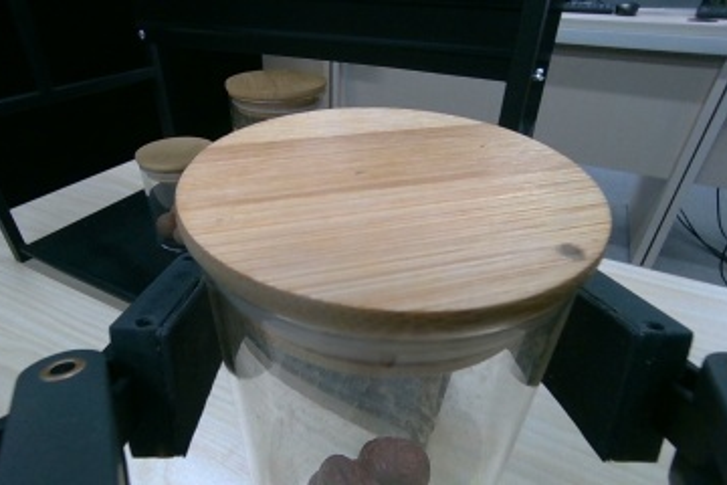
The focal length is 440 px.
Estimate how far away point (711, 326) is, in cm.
33.9
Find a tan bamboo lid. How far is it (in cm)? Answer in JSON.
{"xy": [277, 85], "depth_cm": 28.4}
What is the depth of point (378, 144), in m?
0.069
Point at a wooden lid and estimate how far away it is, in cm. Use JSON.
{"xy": [384, 221], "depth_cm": 5.2}
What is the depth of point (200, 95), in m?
1.458
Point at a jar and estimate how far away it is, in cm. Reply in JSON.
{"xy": [164, 156], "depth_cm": 36.9}
